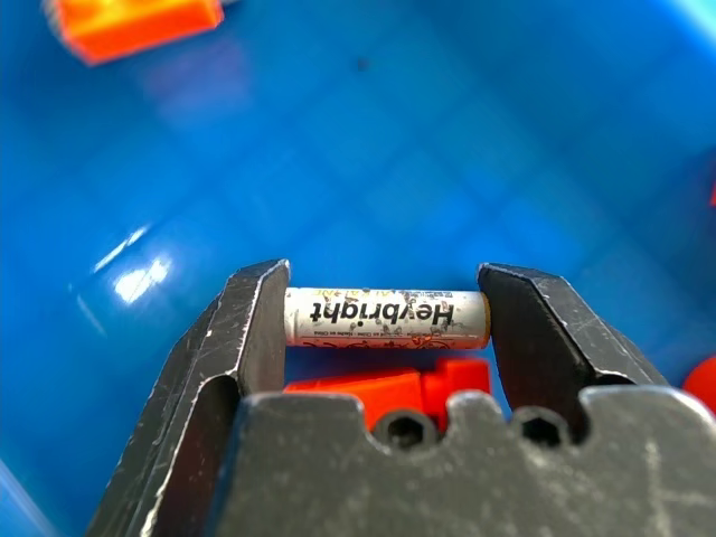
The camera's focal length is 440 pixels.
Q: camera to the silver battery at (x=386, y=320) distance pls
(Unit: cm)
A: 10.1cm or so.
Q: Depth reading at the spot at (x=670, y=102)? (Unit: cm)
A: 12.0cm from the camera.
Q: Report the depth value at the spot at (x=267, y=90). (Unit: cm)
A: Roughly 11.7cm from the viewpoint.
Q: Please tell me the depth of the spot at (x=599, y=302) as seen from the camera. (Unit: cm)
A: About 11.2cm from the camera.
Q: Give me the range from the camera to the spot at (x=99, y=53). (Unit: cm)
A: The spot at (x=99, y=53) sits about 10.0cm away.
